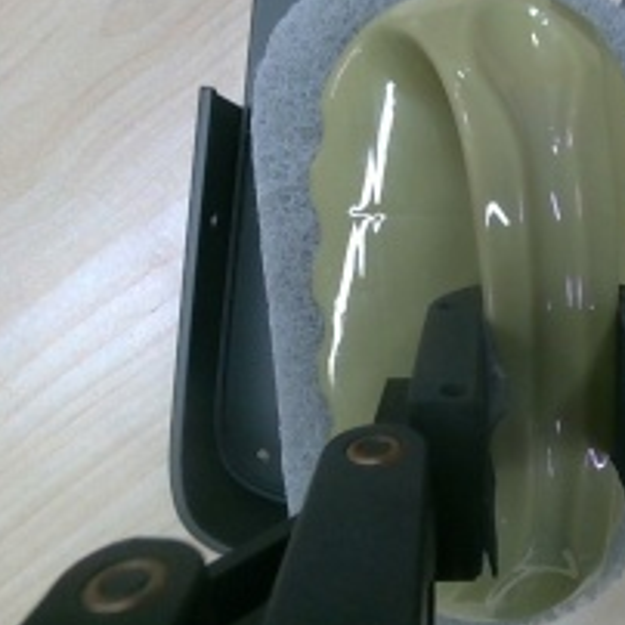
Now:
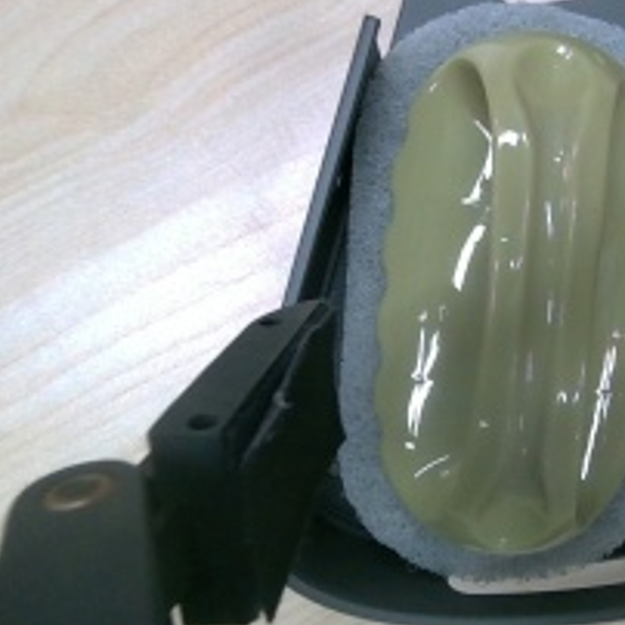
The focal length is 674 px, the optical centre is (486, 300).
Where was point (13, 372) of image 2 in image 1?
out of view
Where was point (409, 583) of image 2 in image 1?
hidden
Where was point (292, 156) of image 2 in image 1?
[178, 196]
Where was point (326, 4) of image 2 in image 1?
[182, 58]
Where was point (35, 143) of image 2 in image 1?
out of view
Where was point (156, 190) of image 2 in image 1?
[65, 244]
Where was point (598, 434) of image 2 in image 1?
hidden
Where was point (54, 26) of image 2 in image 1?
out of view
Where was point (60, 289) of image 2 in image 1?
out of view
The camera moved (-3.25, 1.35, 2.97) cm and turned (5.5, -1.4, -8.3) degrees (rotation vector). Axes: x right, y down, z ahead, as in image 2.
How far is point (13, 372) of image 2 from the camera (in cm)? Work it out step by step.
Match in image 1: out of view, so can't triangulate
Depth ≈ 17.5 cm
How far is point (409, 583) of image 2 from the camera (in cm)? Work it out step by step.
Match in image 1: hidden, so can't triangulate
Depth ≈ 15.6 cm
